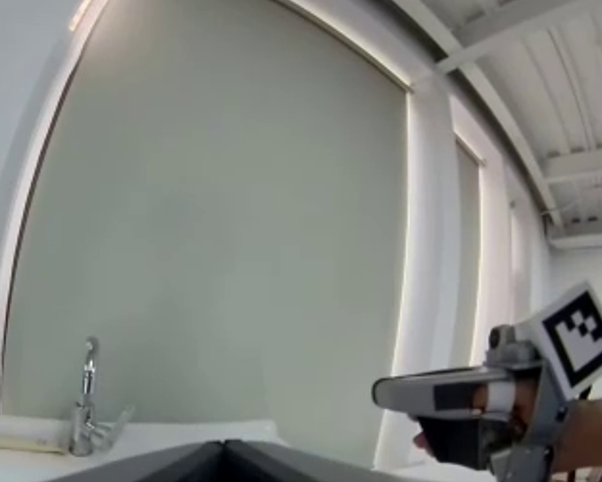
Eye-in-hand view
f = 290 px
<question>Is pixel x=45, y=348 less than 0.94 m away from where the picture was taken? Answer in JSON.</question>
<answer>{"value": true}</answer>
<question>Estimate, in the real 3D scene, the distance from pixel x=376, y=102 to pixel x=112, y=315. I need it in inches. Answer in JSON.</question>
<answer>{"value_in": 59.7}</answer>
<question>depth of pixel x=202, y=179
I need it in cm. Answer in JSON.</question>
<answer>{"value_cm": 83.1}</answer>
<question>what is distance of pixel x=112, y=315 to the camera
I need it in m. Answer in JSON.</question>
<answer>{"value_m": 0.601}</answer>
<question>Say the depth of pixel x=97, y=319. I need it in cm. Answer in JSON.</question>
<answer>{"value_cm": 57.4}</answer>
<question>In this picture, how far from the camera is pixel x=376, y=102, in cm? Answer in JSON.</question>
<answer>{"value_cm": 149.6}</answer>
